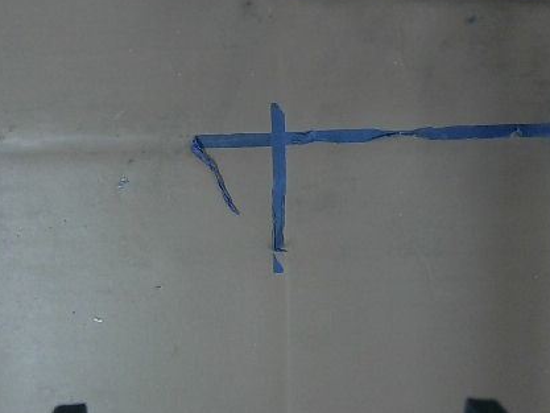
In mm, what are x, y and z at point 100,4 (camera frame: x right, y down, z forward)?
(-127, -147, 436)

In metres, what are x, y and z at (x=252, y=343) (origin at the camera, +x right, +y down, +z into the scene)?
(-0.018, 0.106, 0.478)

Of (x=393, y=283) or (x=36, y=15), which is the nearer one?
(x=36, y=15)

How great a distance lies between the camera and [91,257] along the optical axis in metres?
0.458

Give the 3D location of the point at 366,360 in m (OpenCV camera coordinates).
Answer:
(0.070, 0.120, 0.488)

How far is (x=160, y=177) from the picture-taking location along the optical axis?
45.6 cm

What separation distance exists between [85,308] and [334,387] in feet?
0.668

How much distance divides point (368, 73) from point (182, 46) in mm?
139

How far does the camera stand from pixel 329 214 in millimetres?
471

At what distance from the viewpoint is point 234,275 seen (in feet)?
1.542

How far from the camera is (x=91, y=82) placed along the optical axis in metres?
0.442

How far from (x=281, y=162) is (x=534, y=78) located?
19.8 cm

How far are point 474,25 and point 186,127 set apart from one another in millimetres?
225

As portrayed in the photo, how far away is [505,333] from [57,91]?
0.389 m

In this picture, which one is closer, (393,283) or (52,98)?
(52,98)

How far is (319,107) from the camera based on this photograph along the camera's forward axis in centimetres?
46.0

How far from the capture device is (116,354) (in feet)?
1.540

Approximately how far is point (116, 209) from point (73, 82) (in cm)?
9.9

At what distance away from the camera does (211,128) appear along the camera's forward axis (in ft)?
1.491

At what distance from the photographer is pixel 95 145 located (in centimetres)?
44.8

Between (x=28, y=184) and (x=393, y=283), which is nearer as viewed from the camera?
(x=28, y=184)
